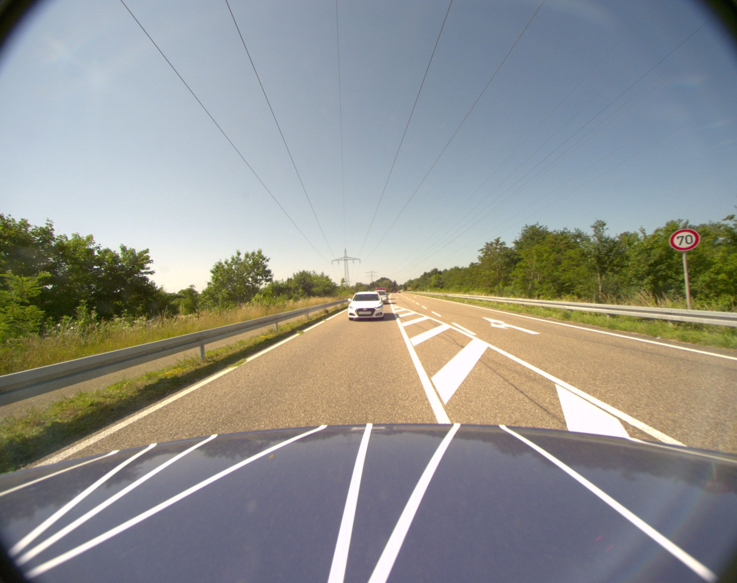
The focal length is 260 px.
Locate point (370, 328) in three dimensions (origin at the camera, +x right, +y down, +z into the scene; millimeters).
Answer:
(24, 1473, 11237)

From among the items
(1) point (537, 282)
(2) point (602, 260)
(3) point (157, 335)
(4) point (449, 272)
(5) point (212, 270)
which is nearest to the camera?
(3) point (157, 335)

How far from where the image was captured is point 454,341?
8051 millimetres

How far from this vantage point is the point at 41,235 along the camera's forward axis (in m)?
12.2

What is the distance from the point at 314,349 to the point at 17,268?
48.6 feet

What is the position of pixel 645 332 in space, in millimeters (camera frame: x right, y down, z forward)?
(7890, 1102, 7401)

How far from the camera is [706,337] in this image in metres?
5.81

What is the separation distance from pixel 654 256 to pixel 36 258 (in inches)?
1286

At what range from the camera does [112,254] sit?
1692 cm

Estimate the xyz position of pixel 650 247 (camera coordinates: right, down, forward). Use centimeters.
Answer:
(1614, -268, 1488)

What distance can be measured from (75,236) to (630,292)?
106 feet

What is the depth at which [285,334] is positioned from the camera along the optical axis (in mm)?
9965

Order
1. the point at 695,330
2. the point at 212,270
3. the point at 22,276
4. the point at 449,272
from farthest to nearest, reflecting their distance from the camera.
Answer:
the point at 449,272 → the point at 212,270 → the point at 22,276 → the point at 695,330

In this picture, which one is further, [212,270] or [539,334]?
[212,270]

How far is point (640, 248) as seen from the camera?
1521 cm

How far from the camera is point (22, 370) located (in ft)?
18.7

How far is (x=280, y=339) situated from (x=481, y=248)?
123 feet

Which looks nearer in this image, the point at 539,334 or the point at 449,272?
the point at 539,334

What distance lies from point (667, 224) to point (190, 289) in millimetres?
77537

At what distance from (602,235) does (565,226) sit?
28.3 meters

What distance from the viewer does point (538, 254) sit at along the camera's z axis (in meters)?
24.8

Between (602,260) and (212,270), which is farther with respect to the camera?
(212,270)

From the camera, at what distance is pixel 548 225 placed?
1600 inches
